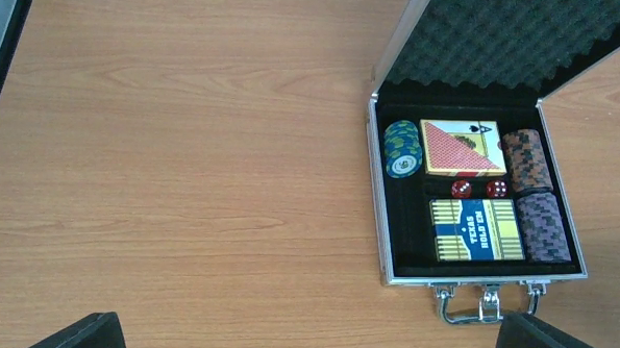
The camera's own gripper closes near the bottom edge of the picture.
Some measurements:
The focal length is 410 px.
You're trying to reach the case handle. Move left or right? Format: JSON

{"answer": "right"}

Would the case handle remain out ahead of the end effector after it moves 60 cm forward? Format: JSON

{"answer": false}

